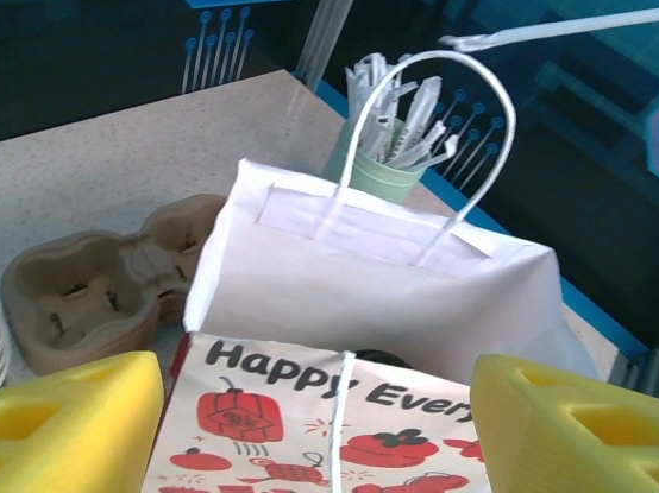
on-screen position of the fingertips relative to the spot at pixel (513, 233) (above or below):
Below.
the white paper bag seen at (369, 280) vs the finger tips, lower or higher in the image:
Higher.
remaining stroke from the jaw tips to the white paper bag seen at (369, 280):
20.2 centimetres.
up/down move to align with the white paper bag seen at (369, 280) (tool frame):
Down: 12.3 centimetres.
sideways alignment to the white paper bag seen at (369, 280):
Right: 3.8 centimetres.
